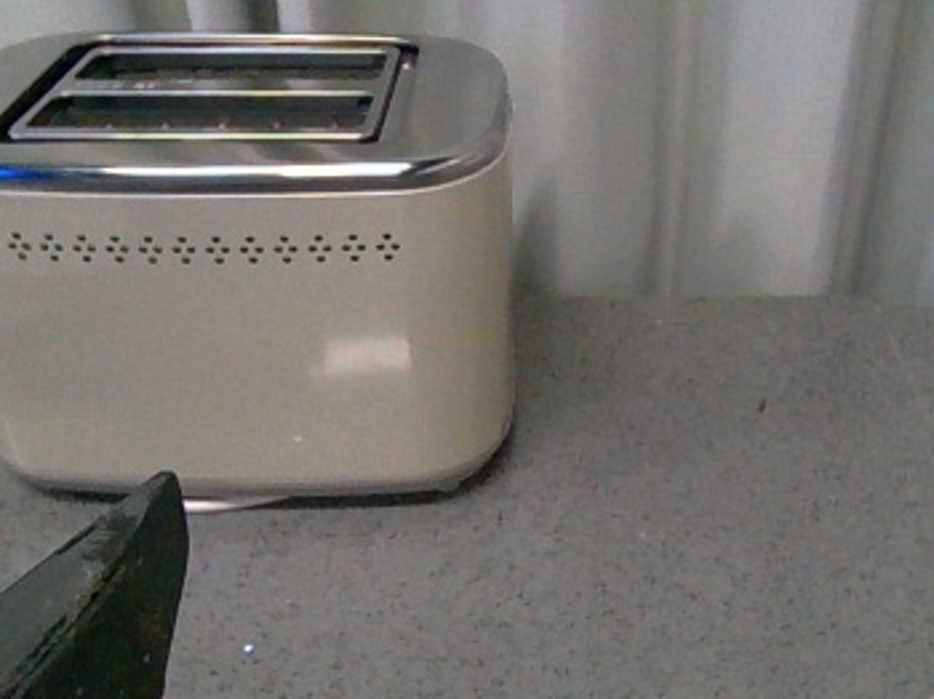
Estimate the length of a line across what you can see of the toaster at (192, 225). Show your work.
True size ≈ 22.0 cm
Edges: (192, 36), (192, 497)
Size in pixels = 497 − 36 = 461 px
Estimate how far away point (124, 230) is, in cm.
41.6
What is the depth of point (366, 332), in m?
0.443
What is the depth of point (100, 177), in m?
0.404
